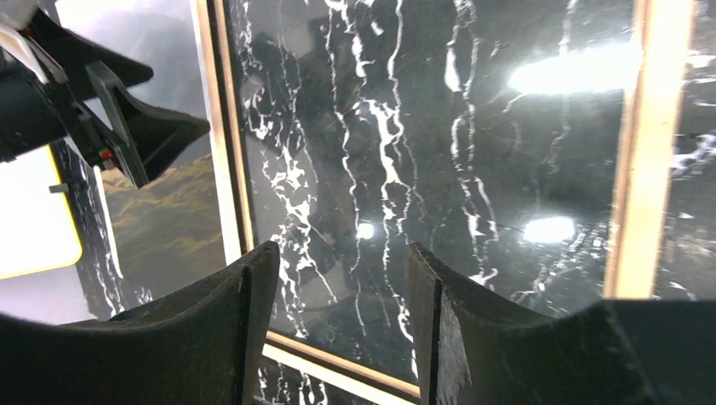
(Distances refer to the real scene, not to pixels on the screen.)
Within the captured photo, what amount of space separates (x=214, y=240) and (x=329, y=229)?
16.6cm

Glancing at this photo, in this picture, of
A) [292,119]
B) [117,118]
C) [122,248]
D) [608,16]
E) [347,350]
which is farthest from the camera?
[122,248]

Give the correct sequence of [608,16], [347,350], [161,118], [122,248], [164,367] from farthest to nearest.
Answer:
[122,248], [347,350], [161,118], [608,16], [164,367]

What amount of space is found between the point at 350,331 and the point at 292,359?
0.257ft

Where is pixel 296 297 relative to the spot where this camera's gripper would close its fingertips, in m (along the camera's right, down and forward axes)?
(-0.053, 0.073, 0.213)

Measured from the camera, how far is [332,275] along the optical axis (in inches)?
13.00

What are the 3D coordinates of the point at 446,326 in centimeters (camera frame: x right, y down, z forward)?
(2.0, 2.8, 8.4)

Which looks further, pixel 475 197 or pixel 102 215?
pixel 102 215

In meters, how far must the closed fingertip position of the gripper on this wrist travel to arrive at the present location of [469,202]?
0.128

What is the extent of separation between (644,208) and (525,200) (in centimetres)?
5.9

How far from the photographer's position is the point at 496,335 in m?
0.054

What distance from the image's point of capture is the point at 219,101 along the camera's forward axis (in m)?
0.348

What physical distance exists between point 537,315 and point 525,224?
16.7cm

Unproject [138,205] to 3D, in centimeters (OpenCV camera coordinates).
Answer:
(-29.9, -0.1, 49.3)

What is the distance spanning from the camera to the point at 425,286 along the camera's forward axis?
0.349 ft

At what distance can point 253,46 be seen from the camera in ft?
1.046

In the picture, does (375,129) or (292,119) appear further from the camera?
(292,119)

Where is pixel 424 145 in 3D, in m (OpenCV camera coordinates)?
(0.046, -0.042, 0.254)

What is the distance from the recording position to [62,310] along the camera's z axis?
722 mm

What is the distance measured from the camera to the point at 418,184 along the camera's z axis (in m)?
0.263

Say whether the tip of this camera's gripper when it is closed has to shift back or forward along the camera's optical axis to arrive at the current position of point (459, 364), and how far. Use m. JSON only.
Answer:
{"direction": "back", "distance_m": 0.076}

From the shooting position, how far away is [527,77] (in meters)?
0.210

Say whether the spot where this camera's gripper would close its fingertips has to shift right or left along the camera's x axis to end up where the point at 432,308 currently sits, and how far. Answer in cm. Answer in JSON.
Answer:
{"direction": "right", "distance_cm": 2.7}

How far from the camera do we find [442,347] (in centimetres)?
8.8

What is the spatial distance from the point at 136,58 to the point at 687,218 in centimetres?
51.2

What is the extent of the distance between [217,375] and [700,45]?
23.8cm
